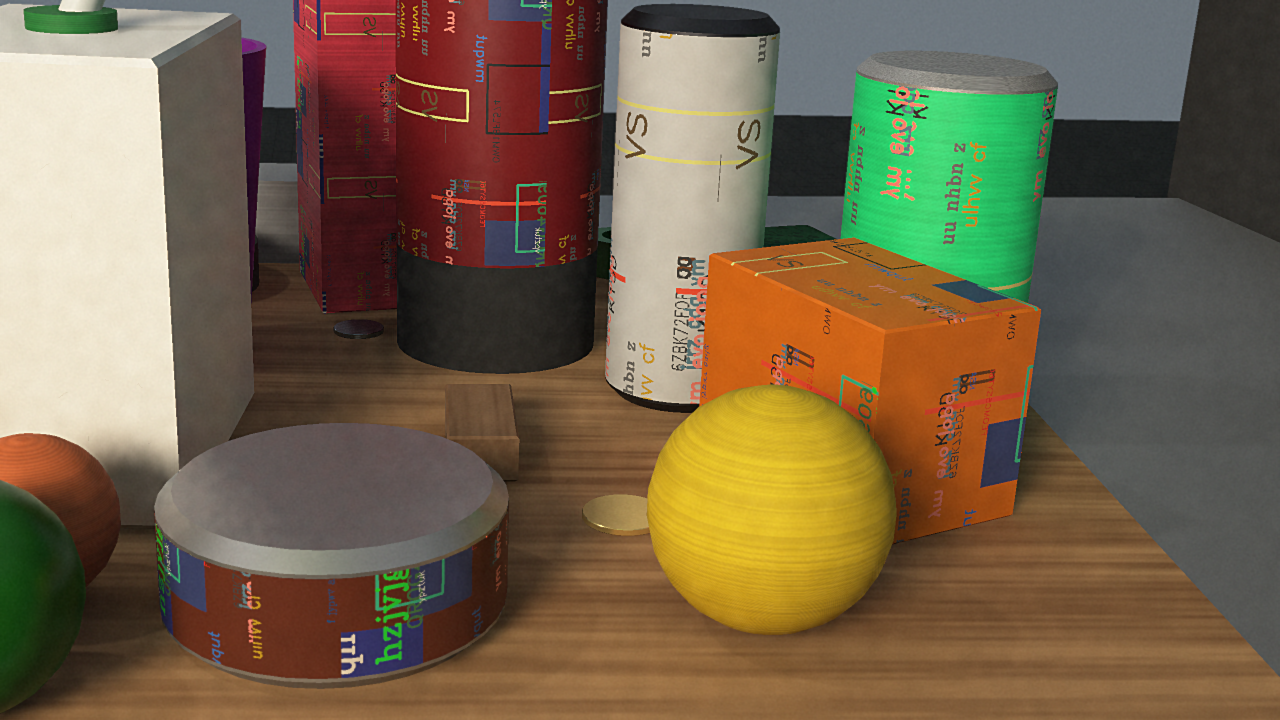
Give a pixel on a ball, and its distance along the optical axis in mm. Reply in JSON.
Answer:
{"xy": [771, 509], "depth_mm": 348}

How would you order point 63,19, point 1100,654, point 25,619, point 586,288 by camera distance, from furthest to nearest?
point 586,288
point 63,19
point 1100,654
point 25,619

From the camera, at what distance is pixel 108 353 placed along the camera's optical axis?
15.79 inches

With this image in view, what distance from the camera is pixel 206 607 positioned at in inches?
13.49

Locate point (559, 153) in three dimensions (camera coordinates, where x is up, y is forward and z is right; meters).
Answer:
(0.073, 0.536, -0.028)

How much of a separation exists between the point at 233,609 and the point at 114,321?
0.330 ft

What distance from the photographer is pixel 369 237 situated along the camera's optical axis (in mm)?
608

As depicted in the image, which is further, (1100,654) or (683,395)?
(683,395)

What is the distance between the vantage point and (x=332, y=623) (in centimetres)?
33.7

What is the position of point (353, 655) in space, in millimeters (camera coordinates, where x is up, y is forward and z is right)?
(-66, 341, -64)

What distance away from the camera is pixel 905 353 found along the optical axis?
0.41 metres

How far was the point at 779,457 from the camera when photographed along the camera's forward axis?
13.81 inches

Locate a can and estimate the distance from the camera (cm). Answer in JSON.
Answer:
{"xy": [332, 554], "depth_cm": 33.6}

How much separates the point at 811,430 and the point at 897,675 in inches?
2.51

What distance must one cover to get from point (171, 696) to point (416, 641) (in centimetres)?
5.6

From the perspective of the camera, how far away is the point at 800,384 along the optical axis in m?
0.44

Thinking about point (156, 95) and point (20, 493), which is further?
point (156, 95)

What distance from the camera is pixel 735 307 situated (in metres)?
0.47

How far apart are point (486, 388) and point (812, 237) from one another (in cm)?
21.1
